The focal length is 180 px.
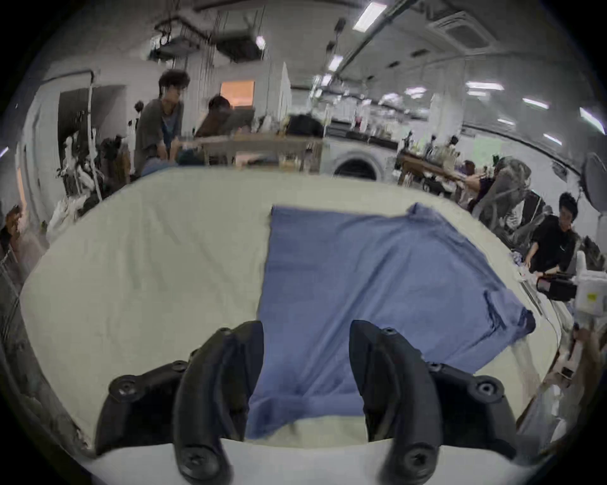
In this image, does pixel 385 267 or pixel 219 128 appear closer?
pixel 385 267

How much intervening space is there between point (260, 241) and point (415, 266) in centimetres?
32.8

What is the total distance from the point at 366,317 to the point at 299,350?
10.6cm

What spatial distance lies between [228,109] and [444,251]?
153.2cm

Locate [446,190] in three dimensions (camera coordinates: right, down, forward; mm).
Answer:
(3253, -1188, 3143)

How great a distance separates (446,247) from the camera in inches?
15.96

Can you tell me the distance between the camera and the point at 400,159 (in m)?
1.171

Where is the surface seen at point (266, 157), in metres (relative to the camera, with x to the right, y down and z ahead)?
(-0.388, -0.890, 1.719)

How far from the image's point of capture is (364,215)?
19.28 inches

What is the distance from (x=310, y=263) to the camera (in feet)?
1.031

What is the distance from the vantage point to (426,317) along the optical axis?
0.761 feet

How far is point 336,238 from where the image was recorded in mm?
380

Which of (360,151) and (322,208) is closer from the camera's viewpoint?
(322,208)

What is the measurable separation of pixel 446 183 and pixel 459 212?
147.51 inches

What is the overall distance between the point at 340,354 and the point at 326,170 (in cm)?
122.7

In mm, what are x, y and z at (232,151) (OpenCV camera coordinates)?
(-521, -670, 1142)

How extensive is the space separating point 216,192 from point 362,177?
109.5 centimetres

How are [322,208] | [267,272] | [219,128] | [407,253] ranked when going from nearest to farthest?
1. [267,272]
2. [407,253]
3. [322,208]
4. [219,128]

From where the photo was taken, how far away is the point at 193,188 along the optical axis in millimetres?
585

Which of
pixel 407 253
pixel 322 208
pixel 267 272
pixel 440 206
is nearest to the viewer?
pixel 267 272

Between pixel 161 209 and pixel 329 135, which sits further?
pixel 329 135

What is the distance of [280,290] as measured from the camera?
10.24 inches

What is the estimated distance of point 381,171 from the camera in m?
1.224
